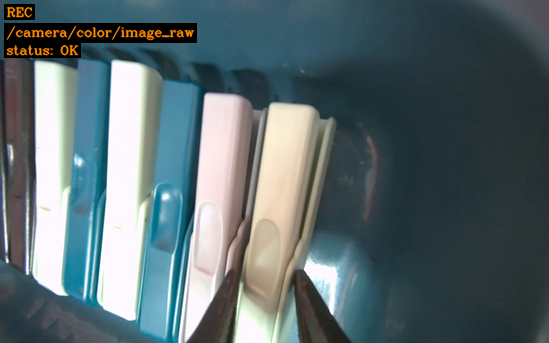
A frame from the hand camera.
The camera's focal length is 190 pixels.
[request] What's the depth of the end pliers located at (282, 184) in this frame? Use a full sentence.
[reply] The depth of the end pliers located at (282, 184) is 86 mm.
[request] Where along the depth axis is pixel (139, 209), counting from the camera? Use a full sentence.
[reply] In camera coordinates, pixel (139, 209) has a depth of 109 mm.
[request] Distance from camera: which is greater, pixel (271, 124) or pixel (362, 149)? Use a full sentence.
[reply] When pixel (271, 124) and pixel (362, 149) are compared by camera distance, the farther is pixel (362, 149).
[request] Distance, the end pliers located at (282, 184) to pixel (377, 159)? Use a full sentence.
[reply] In the real scene, the end pliers located at (282, 184) and pixel (377, 159) are separated by 62 mm, point to point.
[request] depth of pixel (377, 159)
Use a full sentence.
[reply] Pixel (377, 159) has a depth from the camera of 110 mm.
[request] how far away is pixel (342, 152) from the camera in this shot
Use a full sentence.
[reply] The estimated depth of pixel (342, 152) from the camera is 113 mm.
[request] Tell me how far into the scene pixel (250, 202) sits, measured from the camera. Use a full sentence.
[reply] The camera's distance to pixel (250, 202) comes out to 103 mm.
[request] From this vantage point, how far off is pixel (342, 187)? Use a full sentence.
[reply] Pixel (342, 187) has a depth from the camera of 116 mm.
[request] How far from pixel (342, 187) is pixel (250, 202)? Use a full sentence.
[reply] As the crow flies, pixel (250, 202) to pixel (342, 187) is 56 mm.
